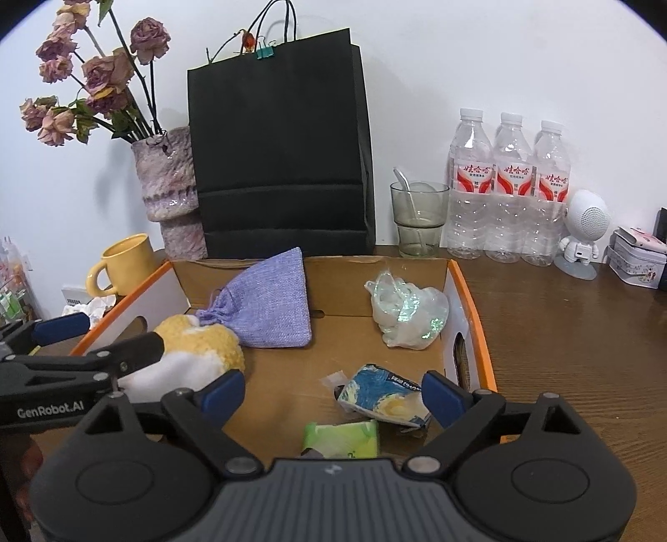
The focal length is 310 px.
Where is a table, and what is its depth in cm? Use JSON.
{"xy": [583, 334], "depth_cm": 27.5}
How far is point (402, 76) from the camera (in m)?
0.36
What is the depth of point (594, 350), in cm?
25.1
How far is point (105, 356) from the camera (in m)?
0.12
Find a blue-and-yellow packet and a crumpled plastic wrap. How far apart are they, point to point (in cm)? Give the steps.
Blue-and-yellow packet: pixel (383, 396), depth ≈ 21.9 cm
Crumpled plastic wrap: pixel (408, 313), depth ≈ 25.9 cm
Offset in the image plane ≈ 6.5 cm
Depth offset = 25.9 - 21.9 = 4.0 cm
Distance = √(offset in the image plane² + depth offset²) = √(6.5² + 4.0²) = 7.6 cm
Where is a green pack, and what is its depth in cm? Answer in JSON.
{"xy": [341, 438], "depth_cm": 19.3}
